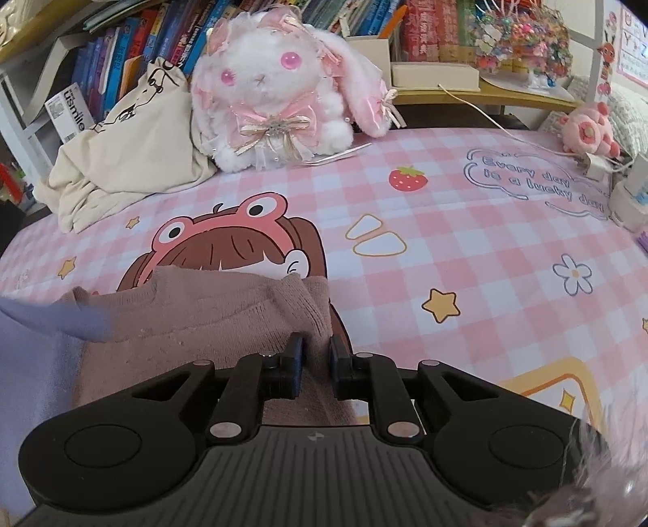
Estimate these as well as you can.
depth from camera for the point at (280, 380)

approx. 8.9 cm

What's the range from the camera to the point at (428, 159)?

approx. 28.7 cm

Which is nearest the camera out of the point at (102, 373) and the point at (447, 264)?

the point at (102, 373)

